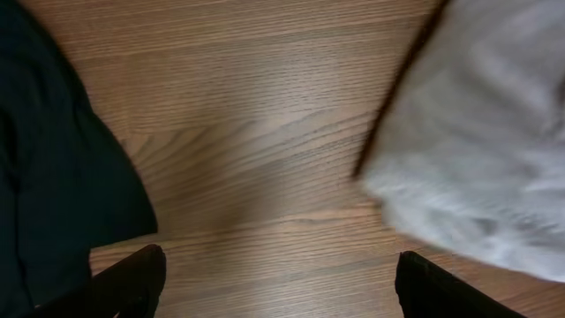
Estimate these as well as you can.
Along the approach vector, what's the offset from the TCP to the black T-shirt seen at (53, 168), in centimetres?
19.2 cm
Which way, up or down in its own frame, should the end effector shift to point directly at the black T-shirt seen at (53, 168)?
down
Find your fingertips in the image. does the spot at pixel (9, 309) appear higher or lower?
lower
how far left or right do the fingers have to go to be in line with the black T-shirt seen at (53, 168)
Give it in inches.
left 9.5 in
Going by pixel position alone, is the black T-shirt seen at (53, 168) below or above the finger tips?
above
